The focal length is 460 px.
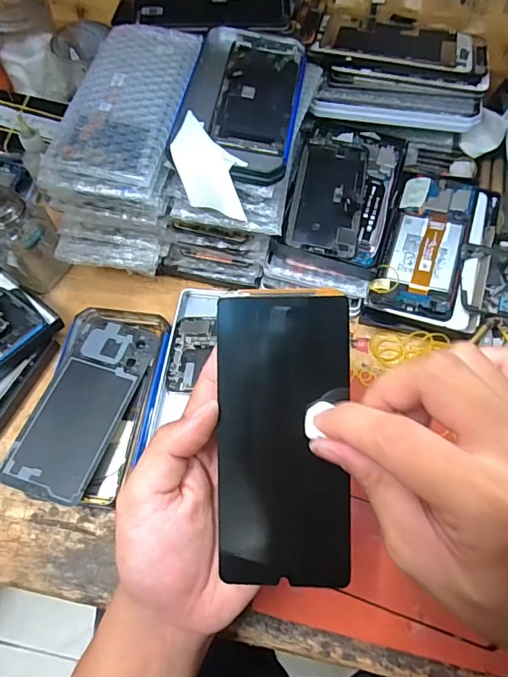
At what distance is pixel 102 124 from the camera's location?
0.36 metres

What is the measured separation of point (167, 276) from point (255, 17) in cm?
25.9

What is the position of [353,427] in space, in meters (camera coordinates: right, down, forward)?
(0.042, 0.038, 0.195)

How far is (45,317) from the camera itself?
0.43 meters

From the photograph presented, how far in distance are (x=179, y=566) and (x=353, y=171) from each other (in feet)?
1.26

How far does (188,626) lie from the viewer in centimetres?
23.7

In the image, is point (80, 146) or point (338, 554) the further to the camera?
point (80, 146)

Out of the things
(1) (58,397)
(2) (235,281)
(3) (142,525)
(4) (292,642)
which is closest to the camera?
(3) (142,525)

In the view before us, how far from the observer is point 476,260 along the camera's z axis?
0.44 m

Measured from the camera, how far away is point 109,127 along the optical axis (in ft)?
1.17

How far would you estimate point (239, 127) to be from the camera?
1.242 ft

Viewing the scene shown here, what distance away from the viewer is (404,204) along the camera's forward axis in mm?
466

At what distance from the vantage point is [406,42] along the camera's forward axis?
44.3cm

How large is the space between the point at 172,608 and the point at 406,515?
0.13 meters

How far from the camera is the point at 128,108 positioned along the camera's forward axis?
36.7cm

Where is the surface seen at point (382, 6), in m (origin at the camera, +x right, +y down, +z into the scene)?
(0.126, -0.327, 0.456)

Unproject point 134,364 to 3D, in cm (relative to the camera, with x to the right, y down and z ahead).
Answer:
(-10.8, 2.3, 41.7)

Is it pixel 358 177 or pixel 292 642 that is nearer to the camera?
pixel 292 642

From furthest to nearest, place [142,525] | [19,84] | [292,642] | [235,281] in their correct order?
[19,84] > [235,281] > [292,642] > [142,525]

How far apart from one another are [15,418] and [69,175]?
0.21 metres

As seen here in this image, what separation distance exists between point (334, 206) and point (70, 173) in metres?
0.23

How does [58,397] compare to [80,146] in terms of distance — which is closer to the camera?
[80,146]

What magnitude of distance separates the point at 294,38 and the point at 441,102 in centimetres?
15.4
